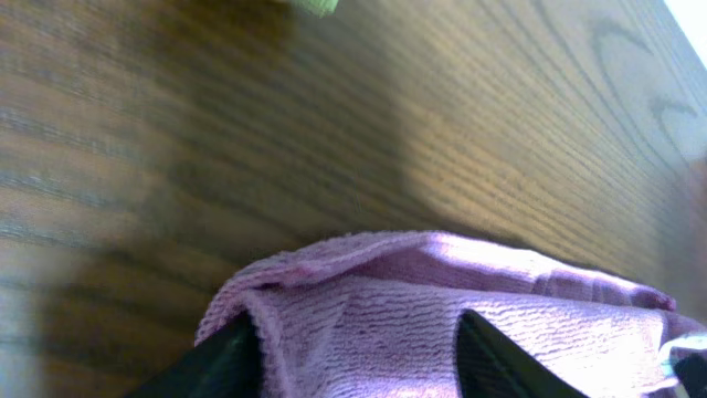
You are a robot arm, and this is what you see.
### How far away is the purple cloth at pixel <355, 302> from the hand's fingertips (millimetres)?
10 millimetres.

